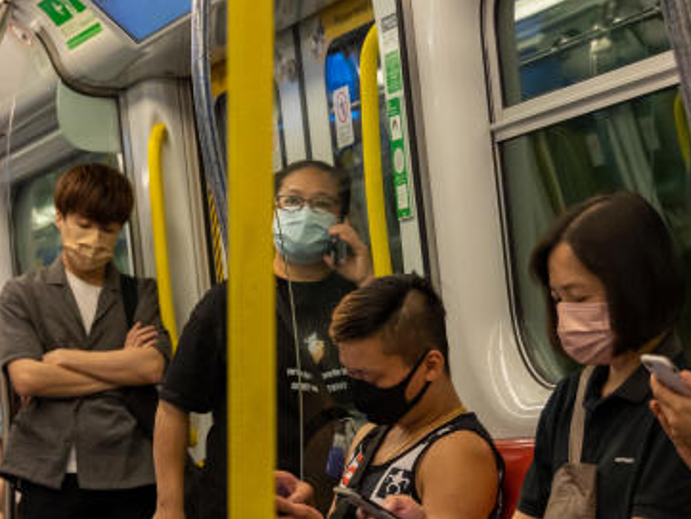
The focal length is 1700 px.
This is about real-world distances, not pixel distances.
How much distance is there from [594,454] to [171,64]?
247 centimetres

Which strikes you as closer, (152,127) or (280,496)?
(280,496)

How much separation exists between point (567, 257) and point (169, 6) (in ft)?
7.18

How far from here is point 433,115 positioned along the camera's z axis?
432 centimetres

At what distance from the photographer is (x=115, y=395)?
4791 mm

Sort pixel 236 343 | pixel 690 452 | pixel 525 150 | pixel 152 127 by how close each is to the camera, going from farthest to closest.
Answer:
1. pixel 152 127
2. pixel 525 150
3. pixel 690 452
4. pixel 236 343

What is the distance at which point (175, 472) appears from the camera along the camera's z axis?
4.46 metres

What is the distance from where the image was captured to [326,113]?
461 centimetres

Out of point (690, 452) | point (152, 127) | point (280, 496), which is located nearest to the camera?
point (690, 452)

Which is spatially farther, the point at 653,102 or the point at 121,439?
the point at 121,439

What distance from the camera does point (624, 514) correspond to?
9.54 feet

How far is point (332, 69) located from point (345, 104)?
125 mm

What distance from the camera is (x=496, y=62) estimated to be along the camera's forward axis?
4.27 meters

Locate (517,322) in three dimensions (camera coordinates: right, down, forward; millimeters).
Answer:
(417, 156, 4220)

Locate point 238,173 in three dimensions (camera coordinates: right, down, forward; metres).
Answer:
(-0.10, -0.08, 1.59)

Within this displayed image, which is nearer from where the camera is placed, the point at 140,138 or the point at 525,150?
the point at 525,150

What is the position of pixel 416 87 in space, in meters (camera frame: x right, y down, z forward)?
(0.17, -0.43, 4.36)

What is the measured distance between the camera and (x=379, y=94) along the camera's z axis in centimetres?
448

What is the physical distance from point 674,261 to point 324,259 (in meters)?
1.23

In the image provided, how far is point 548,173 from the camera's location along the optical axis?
4.17 metres

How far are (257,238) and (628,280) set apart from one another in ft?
4.94

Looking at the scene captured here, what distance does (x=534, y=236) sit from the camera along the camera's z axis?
165 inches

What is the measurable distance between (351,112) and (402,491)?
1.47 m
